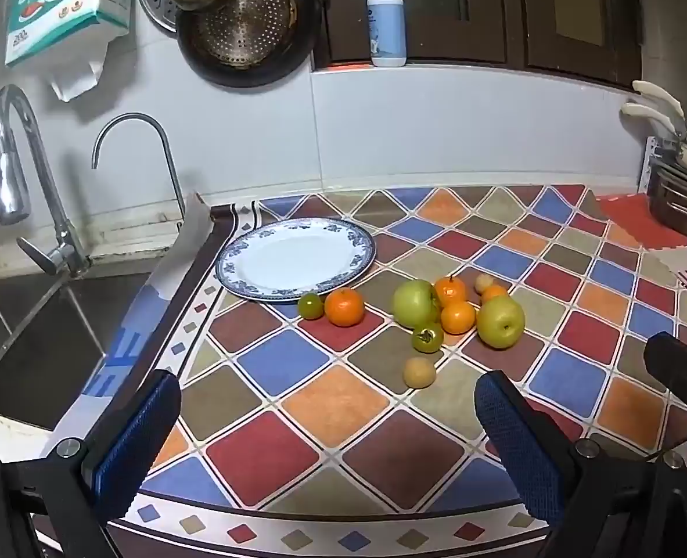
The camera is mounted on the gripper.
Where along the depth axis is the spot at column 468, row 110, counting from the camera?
~21.2 inches

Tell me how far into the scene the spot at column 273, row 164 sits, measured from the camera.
~23.0 inches

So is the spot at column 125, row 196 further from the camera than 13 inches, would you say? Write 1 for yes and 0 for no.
1

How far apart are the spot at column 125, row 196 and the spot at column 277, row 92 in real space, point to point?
~14.2 inches

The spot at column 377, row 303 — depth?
~15.9 inches

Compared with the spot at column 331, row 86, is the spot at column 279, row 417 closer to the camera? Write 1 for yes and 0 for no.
1

